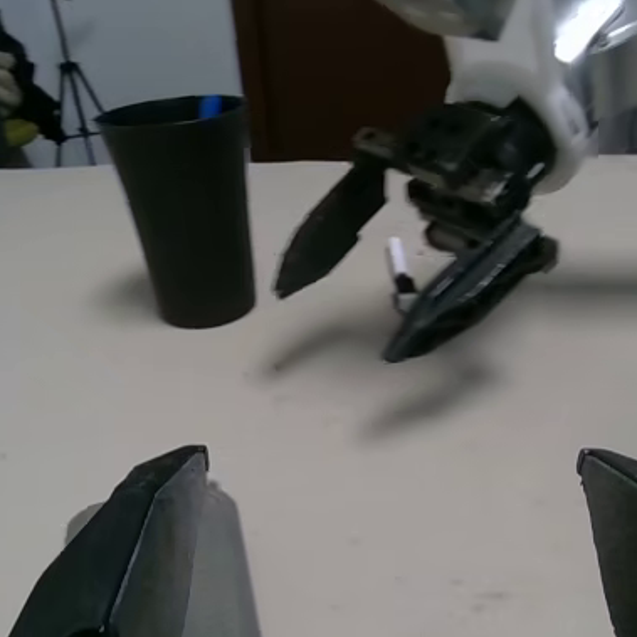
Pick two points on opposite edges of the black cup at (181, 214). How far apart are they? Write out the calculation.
Real span ≈ 13.5 cm
Opposite edges: (169, 99), (194, 326)
Span in pixels = √((194 - 169)² + (326 - 99)²) = 228 px
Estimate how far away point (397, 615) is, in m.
0.210
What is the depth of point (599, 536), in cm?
10.9
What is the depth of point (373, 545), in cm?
23.7
